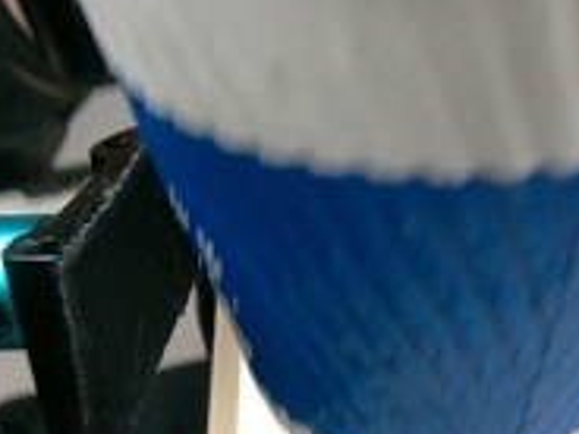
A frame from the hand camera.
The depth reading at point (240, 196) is 8 centimetres.
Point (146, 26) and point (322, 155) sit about 2 centimetres from each other.
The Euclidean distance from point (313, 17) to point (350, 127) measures 1 centimetre.
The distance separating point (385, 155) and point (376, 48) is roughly 1 centimetre.
